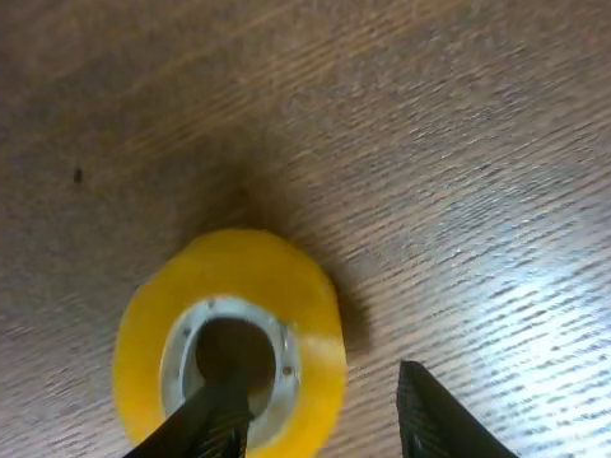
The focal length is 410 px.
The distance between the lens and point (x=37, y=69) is 9.3 cm.
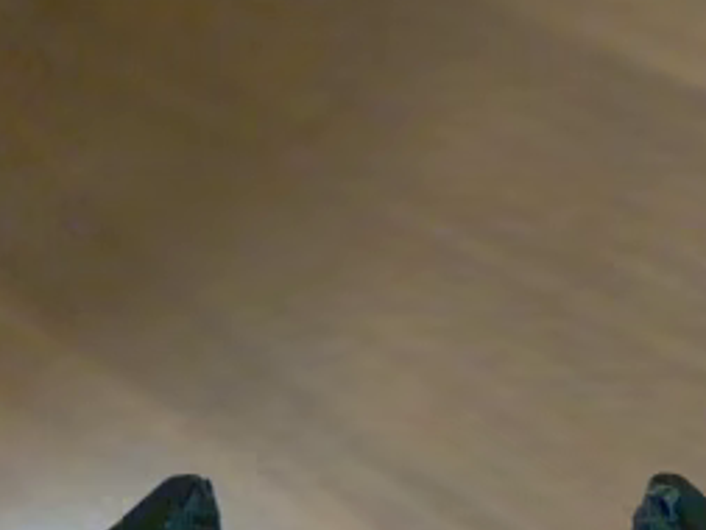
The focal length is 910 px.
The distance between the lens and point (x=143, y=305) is 51.7 cm.
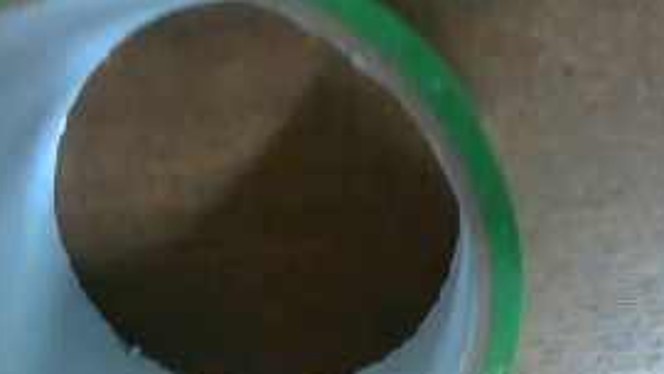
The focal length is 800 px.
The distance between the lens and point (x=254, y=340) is 15.9 cm.
